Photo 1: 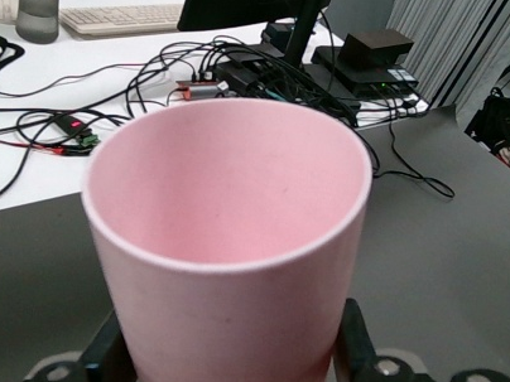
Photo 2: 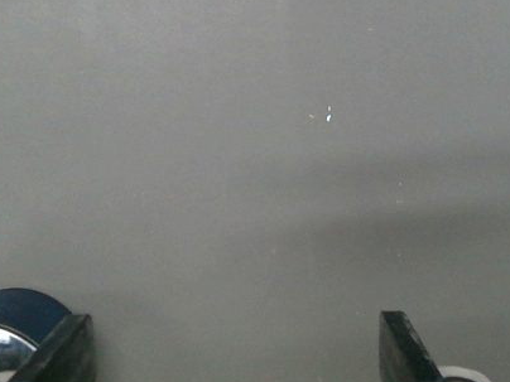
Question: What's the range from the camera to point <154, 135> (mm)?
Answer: 540 mm

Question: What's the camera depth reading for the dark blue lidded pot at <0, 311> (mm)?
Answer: 544 mm

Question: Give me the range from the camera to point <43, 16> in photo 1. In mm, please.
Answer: 949 mm

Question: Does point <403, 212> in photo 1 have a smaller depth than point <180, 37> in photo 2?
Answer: no

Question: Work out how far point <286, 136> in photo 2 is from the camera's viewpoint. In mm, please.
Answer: 538 mm

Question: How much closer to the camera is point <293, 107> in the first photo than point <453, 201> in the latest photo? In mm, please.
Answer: 418 mm

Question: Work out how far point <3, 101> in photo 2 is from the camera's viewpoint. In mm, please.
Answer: 533 mm

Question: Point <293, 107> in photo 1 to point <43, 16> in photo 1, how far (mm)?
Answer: 972 mm

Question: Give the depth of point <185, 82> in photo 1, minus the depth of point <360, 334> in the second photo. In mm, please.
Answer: 392 mm

